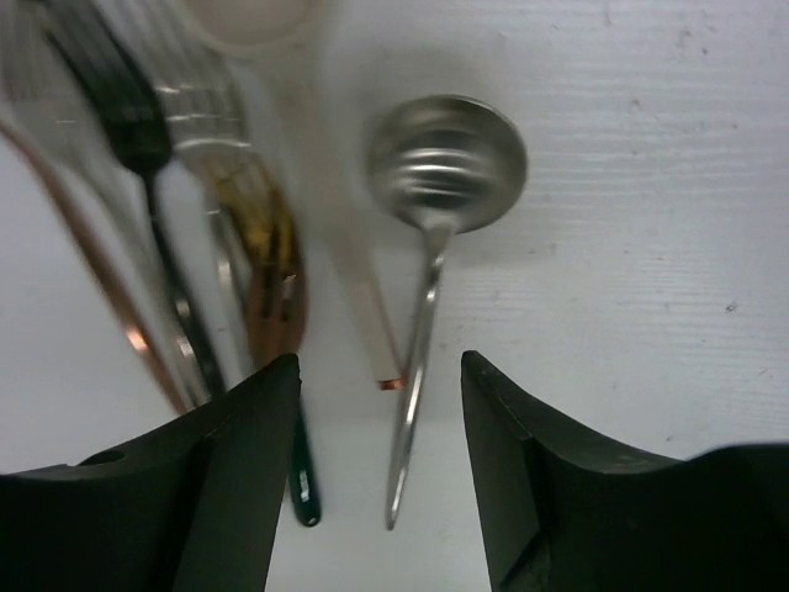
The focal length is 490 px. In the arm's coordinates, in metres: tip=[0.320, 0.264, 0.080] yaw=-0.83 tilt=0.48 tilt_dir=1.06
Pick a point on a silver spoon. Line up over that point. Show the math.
Silver spoon: pixel (448, 157)
Where the gripper would land: (401, 304)
Gap right in the picture ~ 0.017 m
Gap up in the picture ~ 0.057 m
Picture right, in the arm's axes = (cos(yaw), sin(yaw)) = (cos(-0.83), sin(-0.83)) = (0.675, -0.738)
Picture up, in the arm's axes = (-sin(yaw), cos(yaw)) = (0.738, 0.675)
Move = gap right * picture right + gap up * picture up = 0.017 * (0.675, -0.738) + 0.057 * (0.738, 0.675) = (0.054, 0.026) m
New position = tip + move = (0.320, 0.264) + (0.054, 0.026) = (0.374, 0.290) m
Length of the move = sqrt(0.054**2 + 0.026**2) = 0.060 m
Already lined up (within 0.02 m)? 0.060 >= 0.02, so no
